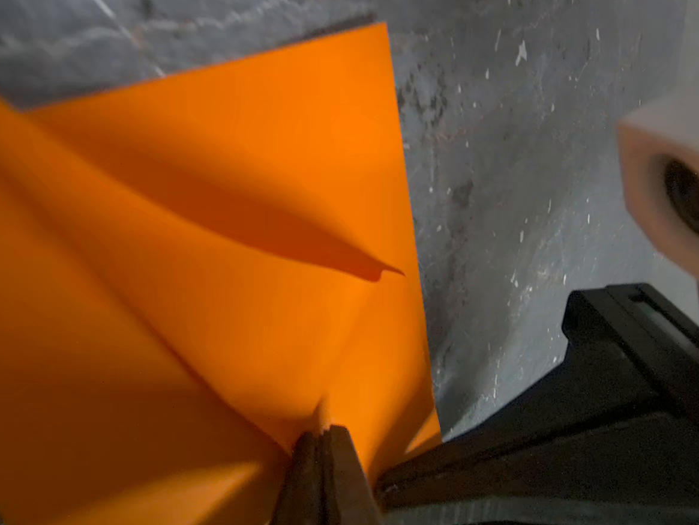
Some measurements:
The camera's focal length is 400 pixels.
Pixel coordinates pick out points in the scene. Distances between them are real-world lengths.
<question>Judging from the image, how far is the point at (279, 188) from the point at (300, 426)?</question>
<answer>5.1 centimeters</answer>
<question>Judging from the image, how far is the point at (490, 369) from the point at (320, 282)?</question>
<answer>12.1 centimeters</answer>
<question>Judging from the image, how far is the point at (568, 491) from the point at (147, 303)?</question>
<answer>10.0 centimeters</answer>
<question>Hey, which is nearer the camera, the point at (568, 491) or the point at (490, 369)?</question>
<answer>the point at (568, 491)</answer>
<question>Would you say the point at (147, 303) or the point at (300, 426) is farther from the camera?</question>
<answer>the point at (300, 426)</answer>
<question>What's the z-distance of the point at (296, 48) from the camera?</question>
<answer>7.6 centimeters</answer>
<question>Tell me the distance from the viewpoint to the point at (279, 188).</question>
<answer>7.8 centimeters</answer>
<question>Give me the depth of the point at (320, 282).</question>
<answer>9.1 centimeters</answer>
